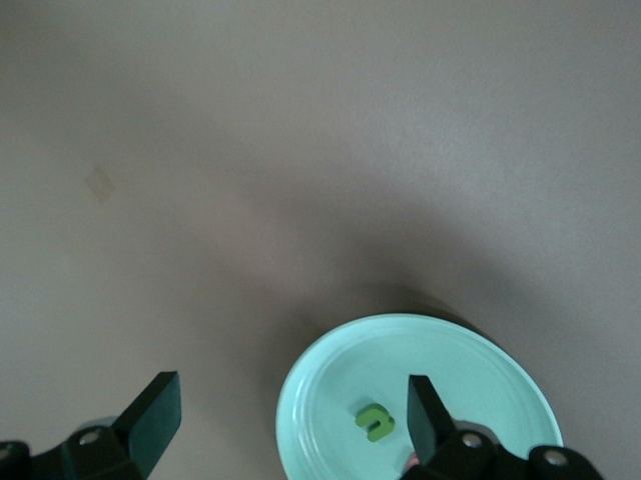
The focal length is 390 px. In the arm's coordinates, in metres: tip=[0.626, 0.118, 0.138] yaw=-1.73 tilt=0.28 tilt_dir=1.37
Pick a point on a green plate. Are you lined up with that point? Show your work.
Green plate: pixel (481, 369)
Going straight down, the gripper lands at: (357, 300)
Offset right in the image ≈ 0.089 m
Offset up in the image ≈ -0.043 m
Image right, in the arm's axes = (cos(yaw), sin(yaw)) = (cos(-1.73), sin(-1.73)) = (-0.159, -0.987)
Image up, in the arm's axes = (-sin(yaw), cos(yaw)) = (0.987, -0.159)
Move = offset right × image right + offset up × image up = 0.089 × (-0.159, -0.987) + (-0.043) × (0.987, -0.159) = (-0.057, -0.081) m
Goal = tip + move = (0.626, 0.118) + (-0.057, -0.081) = (0.569, 0.037) m
Length of the move = √((-0.057)² + (-0.081)²) = 0.099 m
Lined up (within 0.02 m)? 0.099 ≥ 0.02, so no
